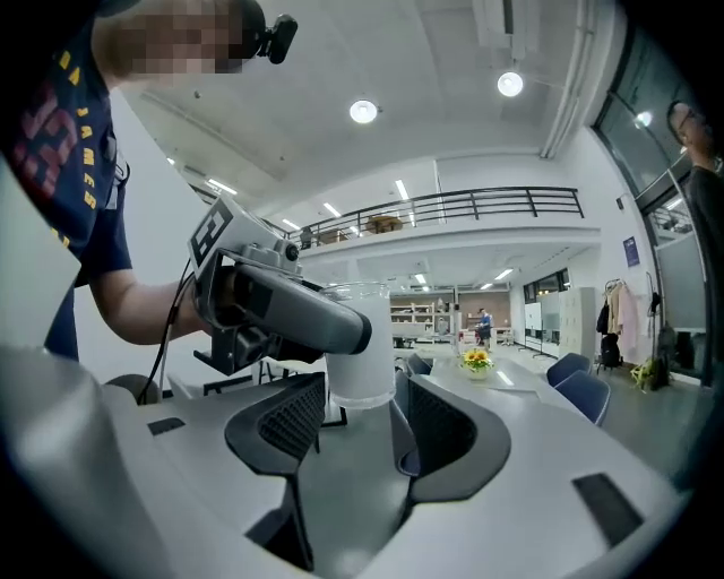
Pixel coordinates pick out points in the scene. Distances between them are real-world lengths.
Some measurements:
The distance from the spot at pixel (345,299) to the spot at pixel (224,215) is 0.11 m.
Of the spot at pixel (345,299) and the spot at pixel (483,333), the camera is farther from the spot at pixel (483,333).
The distance from the camera to the spot at pixel (343,197) comes out to 5.06 m.
Relative to the camera, the spot at pixel (224,215) sits at a depth of 0.10 m.
When the spot at pixel (480,200) and the spot at pixel (318,179) are compared by camera distance, the farther is the spot at pixel (318,179).
The distance between the lens and the spot at pixel (441,139) is 3.07 m.
